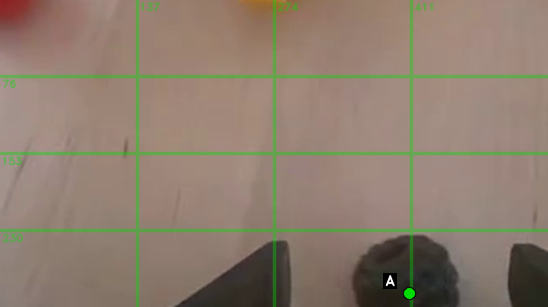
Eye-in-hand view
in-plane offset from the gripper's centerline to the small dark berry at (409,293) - 0.2 inches right; 0.3 inches down
